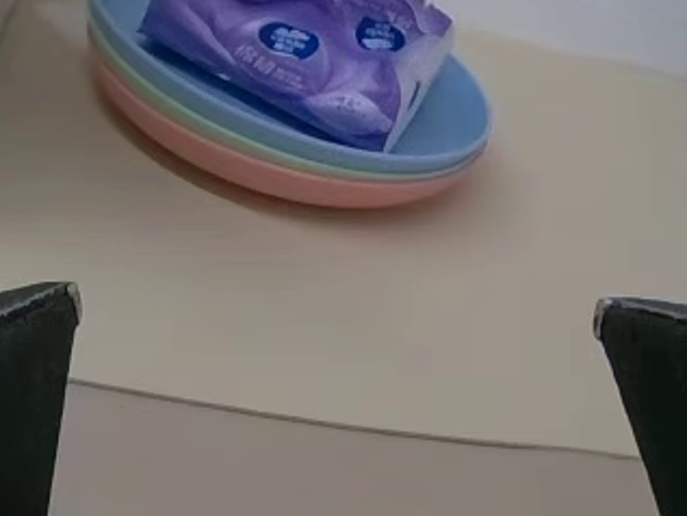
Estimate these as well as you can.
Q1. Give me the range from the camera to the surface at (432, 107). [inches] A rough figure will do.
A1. 15 in

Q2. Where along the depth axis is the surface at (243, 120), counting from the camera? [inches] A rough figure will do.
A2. 12 in

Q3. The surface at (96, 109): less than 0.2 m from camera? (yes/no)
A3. no

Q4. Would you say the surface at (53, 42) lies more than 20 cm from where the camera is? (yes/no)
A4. yes

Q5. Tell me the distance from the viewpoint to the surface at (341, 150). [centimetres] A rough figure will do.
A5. 32 cm

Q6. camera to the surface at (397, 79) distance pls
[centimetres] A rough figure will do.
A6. 36 cm

